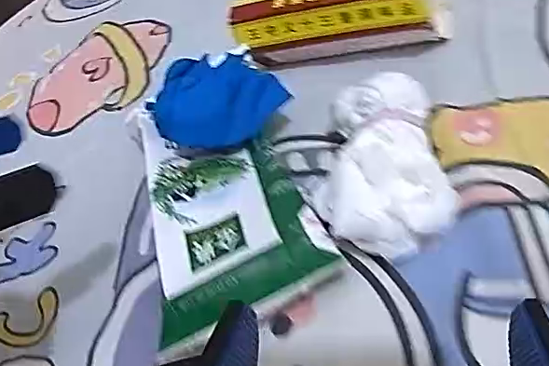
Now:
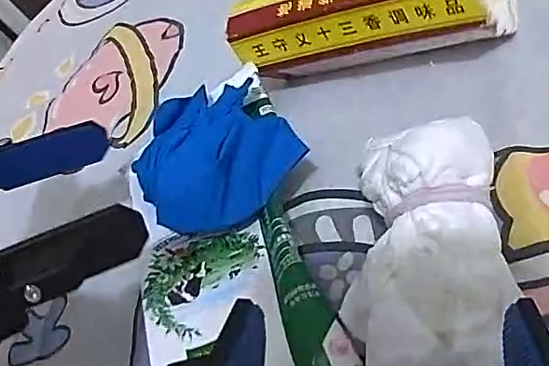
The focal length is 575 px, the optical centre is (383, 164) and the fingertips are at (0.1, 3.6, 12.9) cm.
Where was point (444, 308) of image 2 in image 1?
[393, 185]
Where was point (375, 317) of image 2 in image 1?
[341, 190]
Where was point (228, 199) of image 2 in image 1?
[231, 125]
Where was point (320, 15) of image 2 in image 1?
[305, 9]
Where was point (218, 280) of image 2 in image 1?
[211, 187]
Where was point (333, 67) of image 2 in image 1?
[306, 56]
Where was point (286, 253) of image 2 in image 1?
[271, 161]
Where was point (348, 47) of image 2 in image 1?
[323, 37]
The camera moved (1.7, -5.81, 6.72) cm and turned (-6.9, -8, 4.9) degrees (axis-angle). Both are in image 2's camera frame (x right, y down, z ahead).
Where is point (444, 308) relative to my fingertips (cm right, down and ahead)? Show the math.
Same point in image 1: (393, 185)
Lens distortion: small
Corrected for the turn = (393, 185) rotated by (6.9, 8, -4.9) degrees = (473, 111)
Parallax in y = 111 - 308 = -197 px
Pixels from centre = 111 - 164 = -53 px
Depth = (focal length * move down - pixels from centre * move ahead) / parallax = (575 * (-5.81) - (-53) * 6.72) / (-197) = (-3340.75 - (-356.16)) / (-197) = -2984.59 / (-197) = 15.2 cm
Right of the camera ~ 1.7 cm
Down from the camera ~ 3.9 cm
Offset = (right, down, depth) - fingertips = (1.7, 3.9, 15.2) - (0.1, 3.6, 12.9) = (1.6, 0.3, 2.3) cm
Would closing now pinch that exact spot? no
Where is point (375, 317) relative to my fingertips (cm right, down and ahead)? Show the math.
Same point in image 1: (341, 190)
Lens distortion: small
Corrected for the turn = (341, 190) rotated by (6.9, 8, -4.9) degrees = (421, 121)
Parallax in y = 121 - 317 = -196 px
Pixels from centre = 121 - 164 = -43 px
Depth = (focal length * move down - pixels from centre * move ahead) / parallax = (575 * (-5.81) - (-43) * 6.72) / (-196) = (-3340.75 - (-288.96)) / (-196) = -3051.79 / (-196) = 15.6 cm
Right of the camera ~ -0.2 cm
Down from the camera ~ 4.3 cm
Offset = (right, down, depth) - fingertips = (-0.2, 4.3, 15.6) - (0.1, 3.6, 12.9) = (-0.3, 0.7, 2.7) cm
Would closing now pinch that exact spot? no
